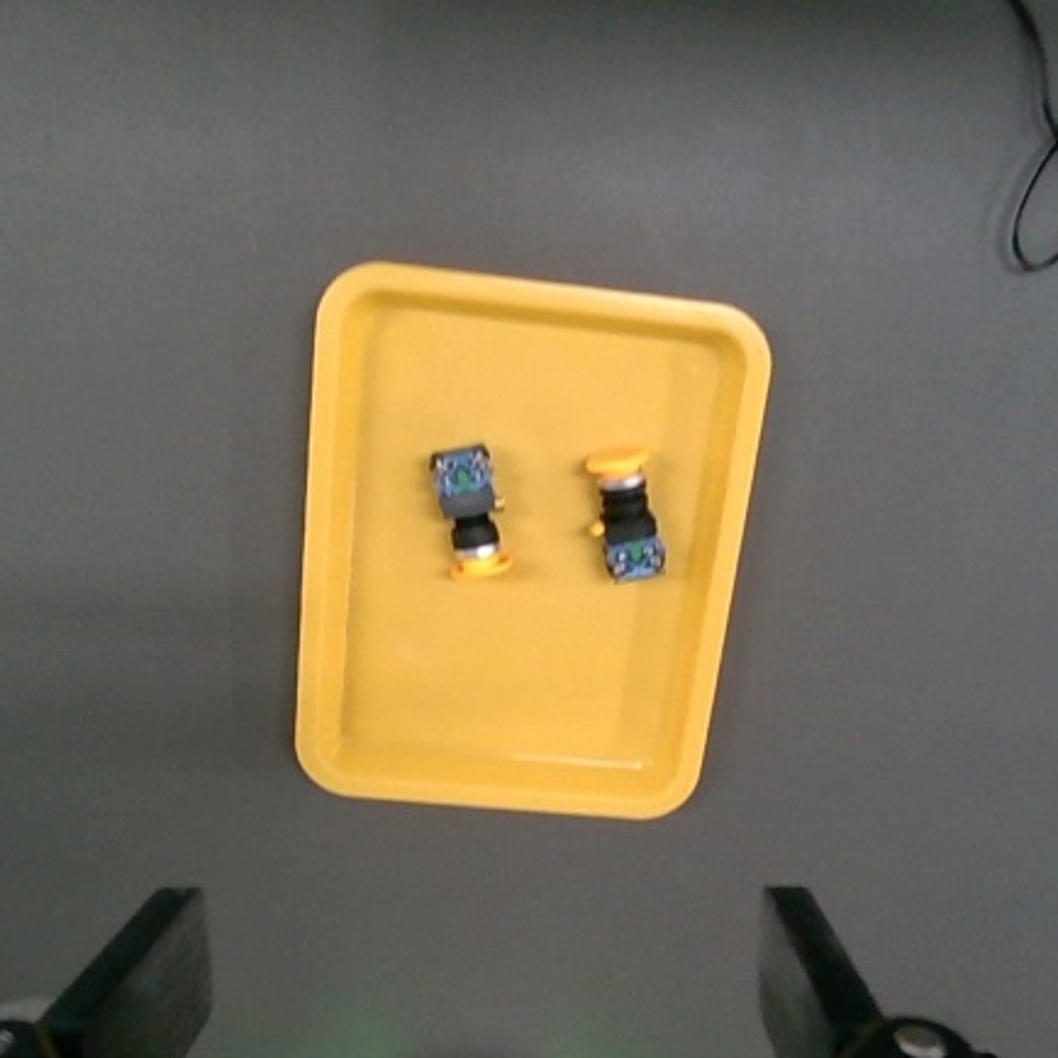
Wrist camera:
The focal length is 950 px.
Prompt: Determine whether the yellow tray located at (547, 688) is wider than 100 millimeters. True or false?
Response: true

